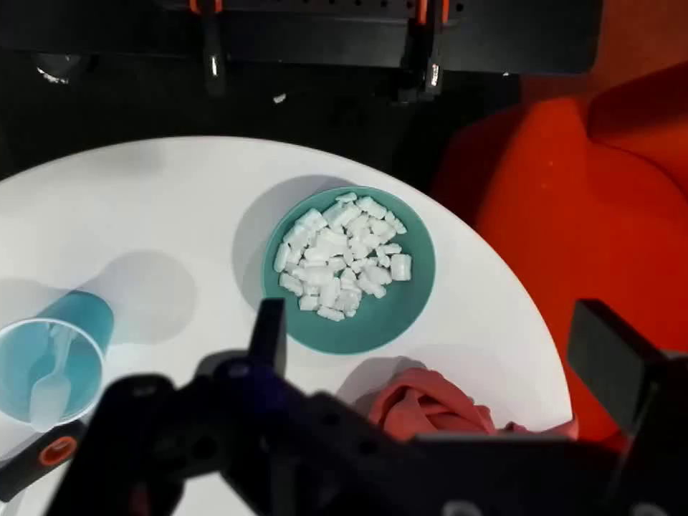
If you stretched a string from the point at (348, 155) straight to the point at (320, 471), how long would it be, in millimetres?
1208 mm.
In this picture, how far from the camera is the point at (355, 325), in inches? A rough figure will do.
22 in.
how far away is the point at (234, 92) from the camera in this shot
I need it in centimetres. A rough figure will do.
117 cm.
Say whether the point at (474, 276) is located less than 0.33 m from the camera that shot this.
No.
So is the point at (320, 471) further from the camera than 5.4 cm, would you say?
Yes.
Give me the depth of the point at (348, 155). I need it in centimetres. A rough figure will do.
126 cm.
